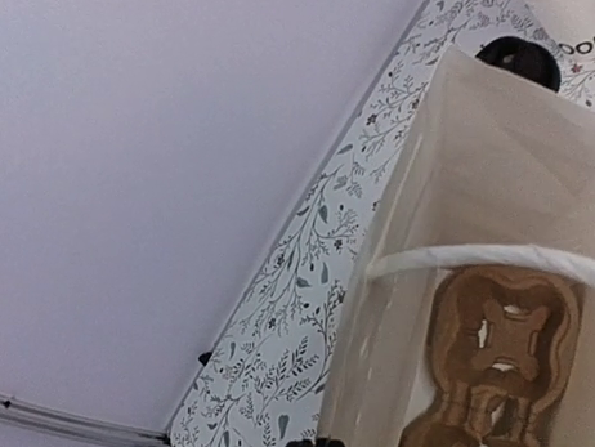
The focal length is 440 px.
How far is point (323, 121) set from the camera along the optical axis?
0.643 meters

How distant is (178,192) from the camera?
581 millimetres

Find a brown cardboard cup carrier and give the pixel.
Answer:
[492,397]

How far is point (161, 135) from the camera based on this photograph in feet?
1.780

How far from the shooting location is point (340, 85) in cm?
63.4

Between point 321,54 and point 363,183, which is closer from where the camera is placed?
point 363,183

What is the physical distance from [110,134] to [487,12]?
519mm

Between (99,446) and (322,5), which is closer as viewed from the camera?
(322,5)

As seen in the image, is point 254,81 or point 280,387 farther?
point 254,81

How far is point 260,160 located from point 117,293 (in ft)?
0.918

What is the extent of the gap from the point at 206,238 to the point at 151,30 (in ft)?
0.979

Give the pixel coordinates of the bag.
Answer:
(511, 179)

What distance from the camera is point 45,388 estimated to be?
0.578 metres

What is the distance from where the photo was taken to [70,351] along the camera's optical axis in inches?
22.85

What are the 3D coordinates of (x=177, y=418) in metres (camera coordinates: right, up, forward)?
(-0.205, -0.326, 0.672)

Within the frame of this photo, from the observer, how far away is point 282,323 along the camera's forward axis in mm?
568

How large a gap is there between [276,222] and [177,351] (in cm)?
26.1

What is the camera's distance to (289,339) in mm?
547

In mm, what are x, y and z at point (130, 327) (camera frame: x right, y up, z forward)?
(-251, -155, 615)
